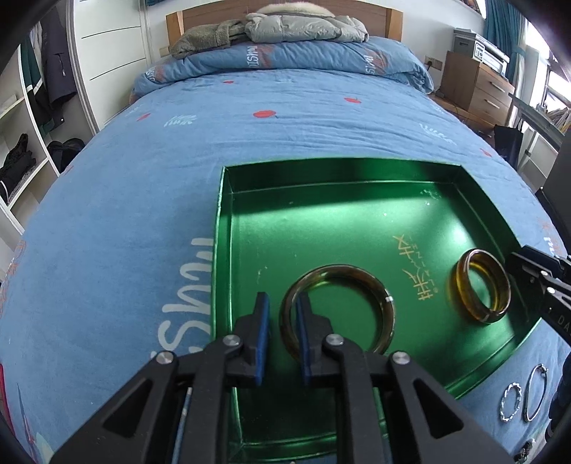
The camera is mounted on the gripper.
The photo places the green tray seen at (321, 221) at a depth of 18.8 cm.
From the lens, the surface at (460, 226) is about 18.5 cm away.
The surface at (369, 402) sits 4.7 cm from the camera.
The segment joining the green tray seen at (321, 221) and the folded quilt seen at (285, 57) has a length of 95.5 cm.
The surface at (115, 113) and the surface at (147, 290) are 140.0 cm apart.
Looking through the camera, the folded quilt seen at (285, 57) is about 72.0 cm away.
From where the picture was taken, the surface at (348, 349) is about 7.3 cm away.
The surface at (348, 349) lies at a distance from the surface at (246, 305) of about 8.7 cm.
